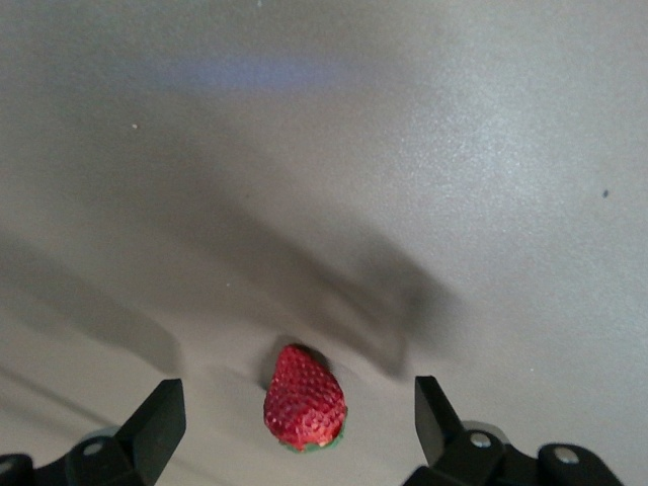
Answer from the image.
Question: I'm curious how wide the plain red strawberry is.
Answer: 0.030 meters

